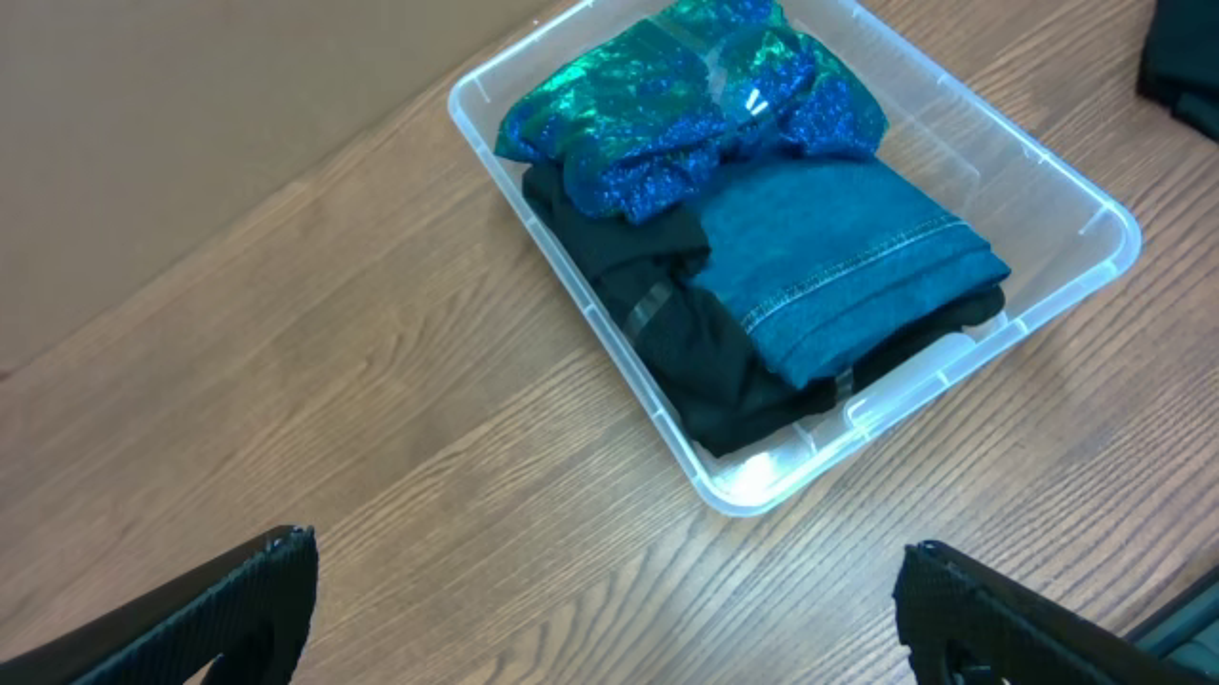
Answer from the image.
Operator: Let's figure out how wide the jeans near column 844, row 255 is.
a) 25 cm b) 15 cm
Robot: b
Operator: If you stretched a string from the black garment near column 734, row 400 straight to the blue sparkly garment near column 713, row 86, how long would it be?
a) 13 cm b) 21 cm
Robot: b
Operator: what is distance of the jeans near column 844, row 255 to the camera
a) 39 cm b) 22 cm c) 70 cm
Robot: a
